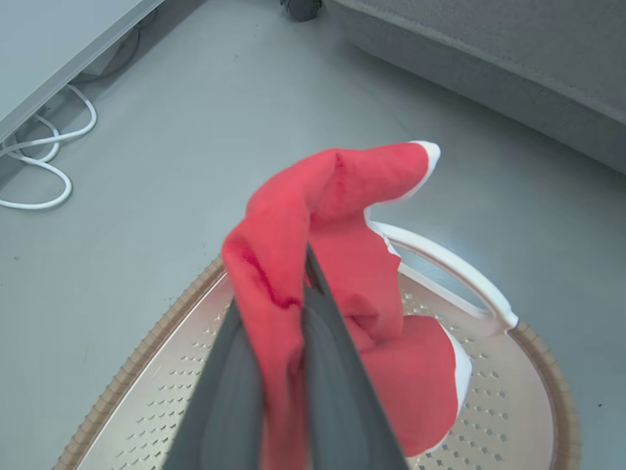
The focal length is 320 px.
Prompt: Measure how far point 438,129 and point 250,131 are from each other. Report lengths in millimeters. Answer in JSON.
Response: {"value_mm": 254}

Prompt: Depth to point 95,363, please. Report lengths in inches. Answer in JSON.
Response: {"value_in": 13.2}

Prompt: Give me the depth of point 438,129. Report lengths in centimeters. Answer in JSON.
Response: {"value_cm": 43.1}

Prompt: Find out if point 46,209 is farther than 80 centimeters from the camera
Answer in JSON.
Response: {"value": false}

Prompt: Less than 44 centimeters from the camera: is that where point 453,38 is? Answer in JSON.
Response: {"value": true}

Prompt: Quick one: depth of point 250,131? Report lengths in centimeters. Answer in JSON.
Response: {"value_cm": 43.9}

